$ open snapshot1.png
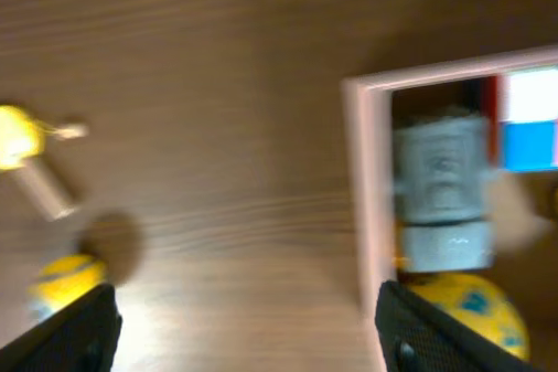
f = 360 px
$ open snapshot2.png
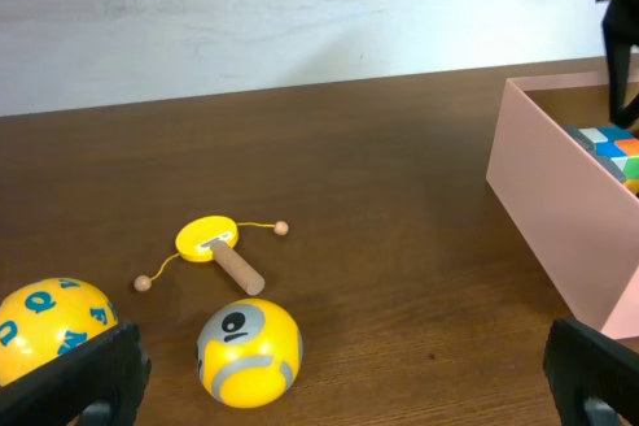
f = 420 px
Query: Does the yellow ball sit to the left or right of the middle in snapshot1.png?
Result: right
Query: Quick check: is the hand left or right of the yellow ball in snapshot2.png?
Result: right
